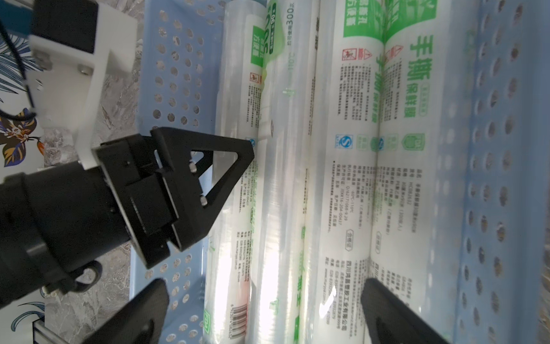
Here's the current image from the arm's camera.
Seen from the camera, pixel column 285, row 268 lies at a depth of 174 millimetres.
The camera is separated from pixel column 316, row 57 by 167 millimetres.
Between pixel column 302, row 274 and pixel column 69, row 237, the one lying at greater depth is pixel column 302, row 274.
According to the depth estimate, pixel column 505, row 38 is 103 millimetres from the camera.
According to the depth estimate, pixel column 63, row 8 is 107 millimetres from the camera.
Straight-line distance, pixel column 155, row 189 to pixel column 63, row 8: 100 millimetres.
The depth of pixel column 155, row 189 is 125 millimetres.
